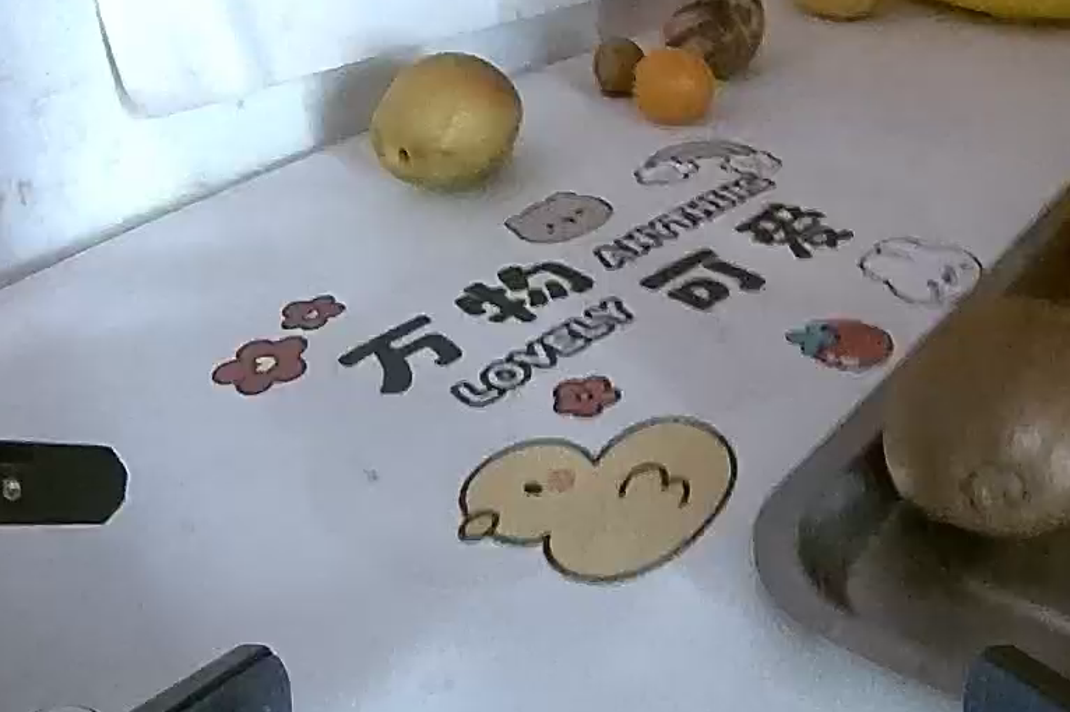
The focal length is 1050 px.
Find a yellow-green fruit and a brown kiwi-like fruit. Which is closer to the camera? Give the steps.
Yellow-green fruit: at (449, 120), depth ≈ 37.8 cm
Brown kiwi-like fruit: at (1003, 413), depth ≈ 21.5 cm
Depths: 21.5 < 37.8
Closer: brown kiwi-like fruit
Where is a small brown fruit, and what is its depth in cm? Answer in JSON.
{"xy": [616, 64], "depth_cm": 47.2}
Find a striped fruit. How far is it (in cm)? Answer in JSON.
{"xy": [721, 27], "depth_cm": 46.9}
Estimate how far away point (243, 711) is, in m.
0.103
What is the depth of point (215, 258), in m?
0.377
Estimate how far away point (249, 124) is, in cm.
42.5
